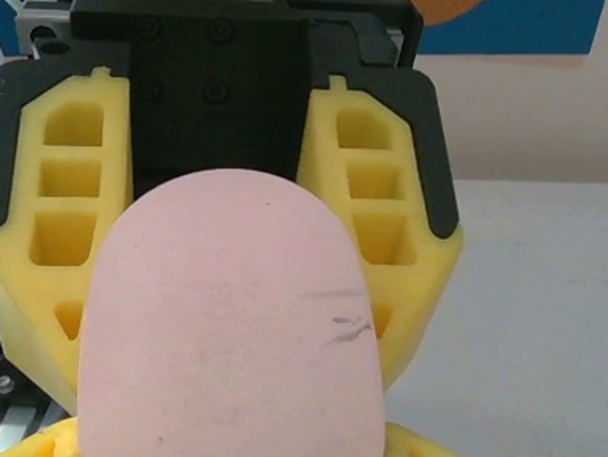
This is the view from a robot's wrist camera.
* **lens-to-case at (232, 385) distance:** 7.6 centimeters
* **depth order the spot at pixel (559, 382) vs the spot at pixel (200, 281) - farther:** the spot at pixel (559, 382)
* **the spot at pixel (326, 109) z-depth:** 12.3 centimeters
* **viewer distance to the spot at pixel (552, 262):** 61.6 centimeters
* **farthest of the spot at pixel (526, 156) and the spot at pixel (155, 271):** the spot at pixel (526, 156)
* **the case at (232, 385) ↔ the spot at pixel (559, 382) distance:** 47.0 centimeters
